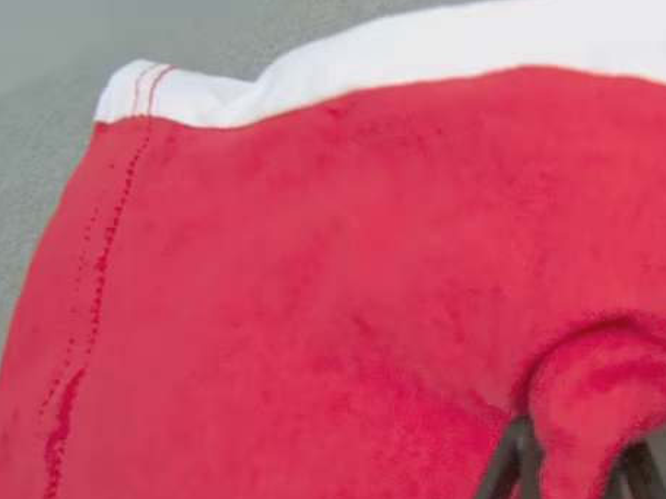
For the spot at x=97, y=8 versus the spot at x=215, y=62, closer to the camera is the spot at x=215, y=62.
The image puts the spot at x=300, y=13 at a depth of 298 mm.
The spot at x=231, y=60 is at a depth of 303 mm.
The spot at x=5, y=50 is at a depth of 920 mm.
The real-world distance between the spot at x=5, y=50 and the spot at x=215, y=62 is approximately 685 mm.
